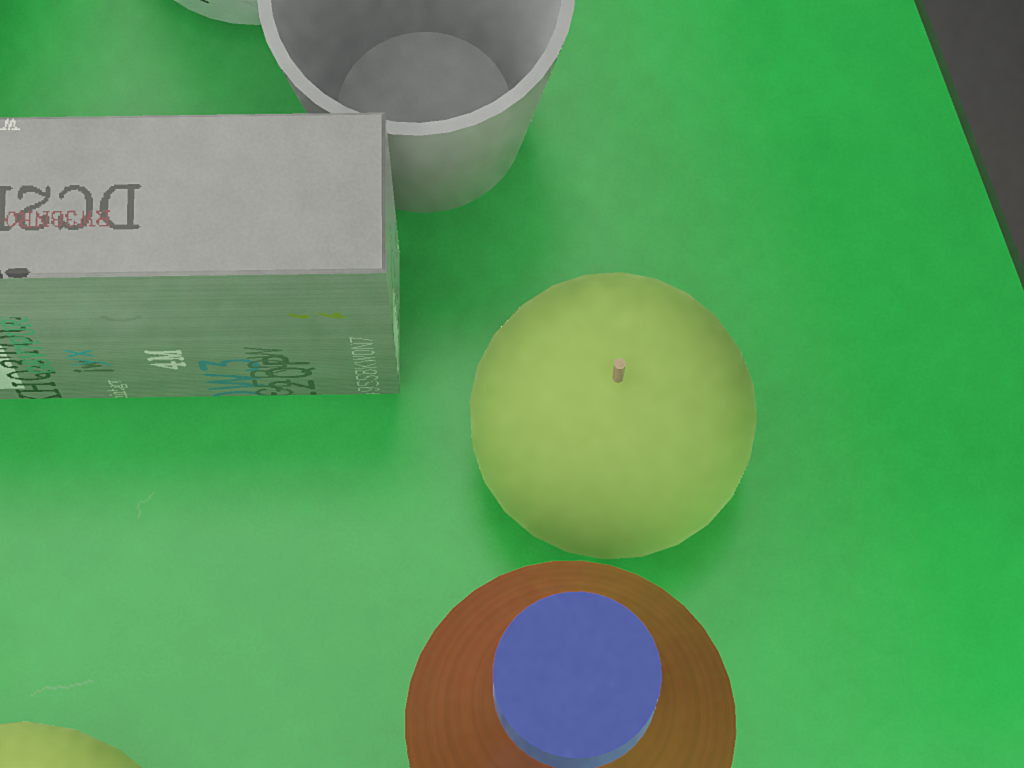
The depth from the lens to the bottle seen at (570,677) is 49.9 cm.
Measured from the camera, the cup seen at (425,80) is 70.1 cm away.
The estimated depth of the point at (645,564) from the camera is 66.9 cm.
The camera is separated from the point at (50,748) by 59.3 cm.
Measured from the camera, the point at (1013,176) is 69.0 cm away.
